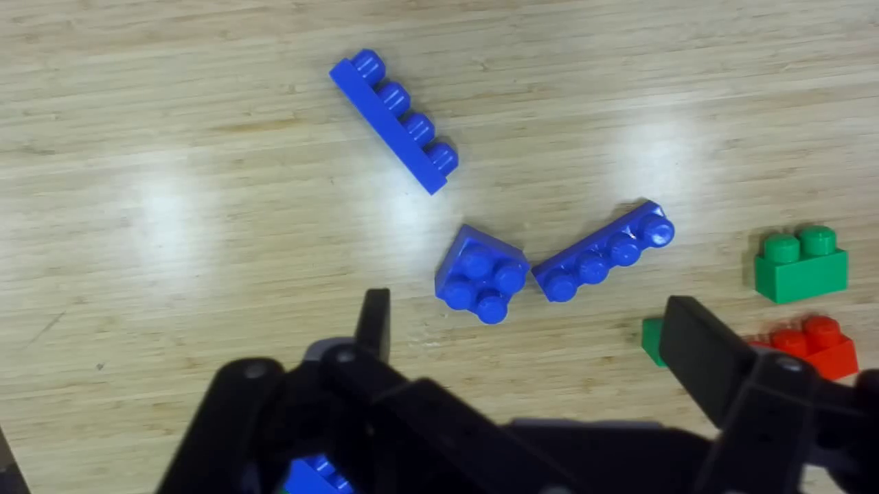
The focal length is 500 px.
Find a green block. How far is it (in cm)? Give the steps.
Location: (801, 266)
Opposite edges: (794, 236), (807, 298)
Span in pixels = sqrt((807 - 794)^2 + (298 - 236)^2) = 63 px
Physical span ≈ 6.0 cm
Distance from the camera = focal length * physical span / span in pixels = 500 * 6.0 / 63 = 47.6 cm
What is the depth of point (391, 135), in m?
0.41
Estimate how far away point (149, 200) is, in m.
0.45
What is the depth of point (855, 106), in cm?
43.9
